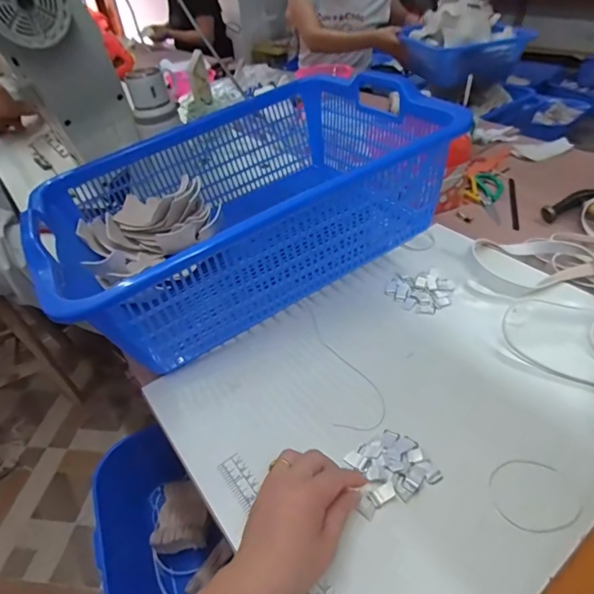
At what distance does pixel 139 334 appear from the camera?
0.46 m

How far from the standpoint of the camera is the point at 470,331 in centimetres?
54.8

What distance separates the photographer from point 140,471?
113.1 cm

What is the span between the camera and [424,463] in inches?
16.42

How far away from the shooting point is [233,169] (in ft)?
2.58

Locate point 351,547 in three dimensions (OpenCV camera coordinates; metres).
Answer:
(0.046, 0.214, 0.370)

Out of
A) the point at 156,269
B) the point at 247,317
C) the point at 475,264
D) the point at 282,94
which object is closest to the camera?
the point at 156,269

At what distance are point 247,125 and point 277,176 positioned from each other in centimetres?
11.1

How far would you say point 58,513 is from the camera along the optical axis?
3.873 feet

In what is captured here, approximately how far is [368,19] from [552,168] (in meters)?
0.98

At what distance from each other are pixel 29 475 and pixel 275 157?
1.17m

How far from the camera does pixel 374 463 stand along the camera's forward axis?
0.42m

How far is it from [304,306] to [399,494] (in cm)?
28.0

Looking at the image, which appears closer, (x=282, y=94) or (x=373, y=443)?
(x=373, y=443)

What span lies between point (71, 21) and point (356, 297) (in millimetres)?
598

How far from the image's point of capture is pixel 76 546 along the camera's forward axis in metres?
1.11

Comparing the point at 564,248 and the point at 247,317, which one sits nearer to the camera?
the point at 247,317

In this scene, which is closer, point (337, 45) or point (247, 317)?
point (247, 317)

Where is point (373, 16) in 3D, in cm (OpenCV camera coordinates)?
(27.9, -102.6, 158.8)

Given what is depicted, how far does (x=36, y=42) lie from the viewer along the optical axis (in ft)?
2.08

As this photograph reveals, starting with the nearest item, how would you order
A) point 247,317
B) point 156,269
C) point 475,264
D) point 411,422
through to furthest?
point 156,269, point 411,422, point 247,317, point 475,264

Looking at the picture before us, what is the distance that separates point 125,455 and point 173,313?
0.83m

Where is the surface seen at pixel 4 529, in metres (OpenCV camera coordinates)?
(-0.765, 0.608, 1.134)
